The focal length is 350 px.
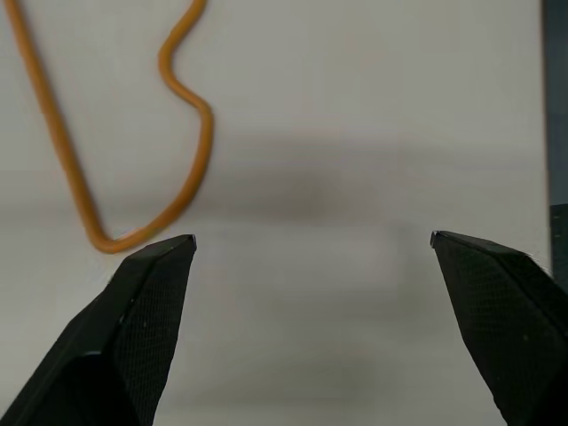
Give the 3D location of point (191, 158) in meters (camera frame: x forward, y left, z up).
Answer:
(0.128, 0.033, 0.020)

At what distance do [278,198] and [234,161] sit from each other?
0.02 metres

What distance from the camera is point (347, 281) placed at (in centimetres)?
12.2

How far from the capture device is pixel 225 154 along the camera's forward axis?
125 mm

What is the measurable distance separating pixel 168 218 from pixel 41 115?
0.192 ft

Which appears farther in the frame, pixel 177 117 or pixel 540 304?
pixel 177 117

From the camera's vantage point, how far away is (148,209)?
122 mm

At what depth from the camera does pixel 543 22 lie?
158 millimetres

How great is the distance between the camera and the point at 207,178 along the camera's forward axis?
125 mm

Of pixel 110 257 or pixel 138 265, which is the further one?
pixel 110 257

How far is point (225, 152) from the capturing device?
125 millimetres

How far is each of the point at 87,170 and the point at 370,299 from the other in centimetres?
10.8

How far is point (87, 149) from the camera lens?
0.12m

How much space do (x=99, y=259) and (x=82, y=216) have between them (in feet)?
0.05

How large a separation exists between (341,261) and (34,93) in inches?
4.89

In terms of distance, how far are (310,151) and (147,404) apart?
0.10 metres

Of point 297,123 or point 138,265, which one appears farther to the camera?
point 297,123

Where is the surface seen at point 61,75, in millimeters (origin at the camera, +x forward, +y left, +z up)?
(124, 78, 49)

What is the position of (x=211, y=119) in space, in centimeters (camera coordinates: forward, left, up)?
(12.8, 2.5, 3.4)

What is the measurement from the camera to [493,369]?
0.234 feet

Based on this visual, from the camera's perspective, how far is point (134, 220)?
12.1 cm
